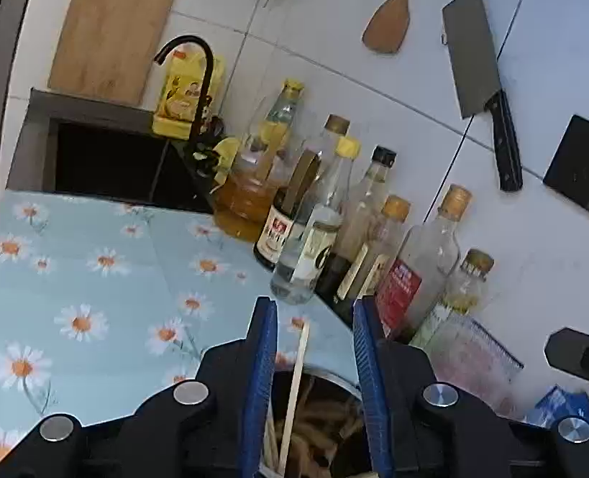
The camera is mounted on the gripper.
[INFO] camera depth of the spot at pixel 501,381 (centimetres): 39.7
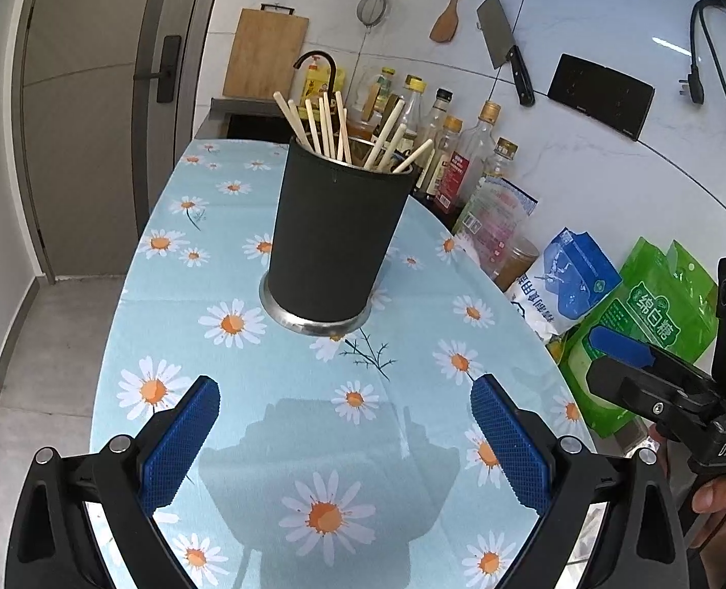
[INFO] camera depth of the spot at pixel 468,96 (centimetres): 53.5
